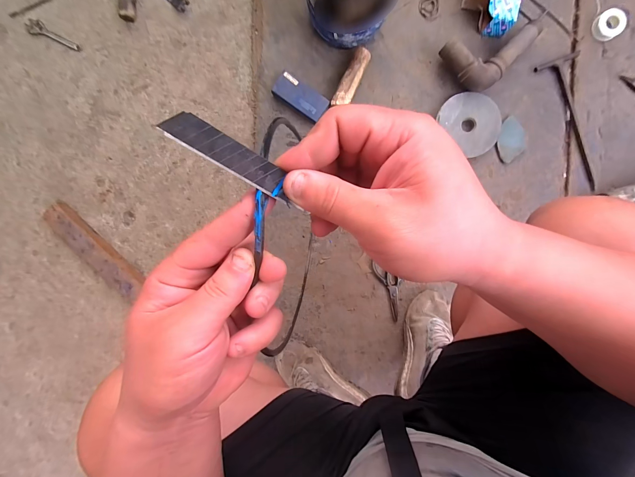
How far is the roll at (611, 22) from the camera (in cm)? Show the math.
Endpoints: (592, 24), (627, 24)
True size ≈ 8.7 cm
Size in pixels = 627 - 592 = 35 px
Focal length ≈ 270 px
Depth = focal length · true size / size in pixels = 270 · 8.7 / 35 = 67.1 cm
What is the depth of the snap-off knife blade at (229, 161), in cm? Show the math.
Endpoints: (157, 124), (302, 209)
True size ≈ 9.8 cm
Size in pixels = √((302 - 157)² + (209 - 124)²) = 168 px
Depth = focal length · true size / size in pixels = 270 · 9.8 / 168 = 15.8 cm
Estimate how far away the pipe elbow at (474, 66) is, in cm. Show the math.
Endpoints: (439, 55), (542, 30)
True size ≈ 25.7 cm
Size in pixels = √((542 - 439)² + (55 - 30)²) = 106 px
Depth = focal length · true size / size in pixels = 270 · 25.7 / 106 = 65.5 cm
